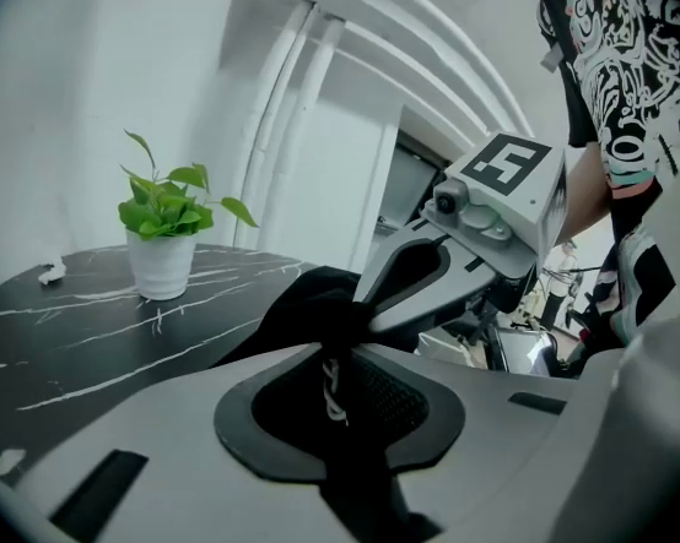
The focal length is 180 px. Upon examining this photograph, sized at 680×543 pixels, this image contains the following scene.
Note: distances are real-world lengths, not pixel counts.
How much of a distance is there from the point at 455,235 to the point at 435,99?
1678 millimetres

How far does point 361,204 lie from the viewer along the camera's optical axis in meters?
1.10

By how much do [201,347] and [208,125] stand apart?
3.324ft

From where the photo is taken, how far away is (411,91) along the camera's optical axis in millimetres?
948

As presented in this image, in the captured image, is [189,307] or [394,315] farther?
[189,307]

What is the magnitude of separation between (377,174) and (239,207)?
1025mm

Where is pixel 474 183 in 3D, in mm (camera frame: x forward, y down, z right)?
(108, -61, 97)

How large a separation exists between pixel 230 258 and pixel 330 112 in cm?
96.0

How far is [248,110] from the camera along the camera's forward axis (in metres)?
0.53

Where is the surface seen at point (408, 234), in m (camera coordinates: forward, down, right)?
(0.159, -0.032, 0.061)

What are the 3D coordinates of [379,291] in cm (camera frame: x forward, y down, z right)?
(14.4, 1.6, 3.1)

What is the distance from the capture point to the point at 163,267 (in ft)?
0.61

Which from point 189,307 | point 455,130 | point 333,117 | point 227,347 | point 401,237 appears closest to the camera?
point 401,237

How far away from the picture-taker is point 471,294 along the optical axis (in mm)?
103

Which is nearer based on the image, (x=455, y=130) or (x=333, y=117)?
(x=333, y=117)

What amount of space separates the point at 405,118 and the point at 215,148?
1.33 m

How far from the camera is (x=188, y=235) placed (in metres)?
0.20

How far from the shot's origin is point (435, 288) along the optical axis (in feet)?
0.38

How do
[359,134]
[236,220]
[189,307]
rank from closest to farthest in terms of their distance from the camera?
[189,307] → [236,220] → [359,134]

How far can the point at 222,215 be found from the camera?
64.8 centimetres

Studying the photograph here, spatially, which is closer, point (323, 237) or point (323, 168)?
point (323, 168)

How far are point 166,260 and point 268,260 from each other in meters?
0.34

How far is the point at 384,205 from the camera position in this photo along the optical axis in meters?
1.68
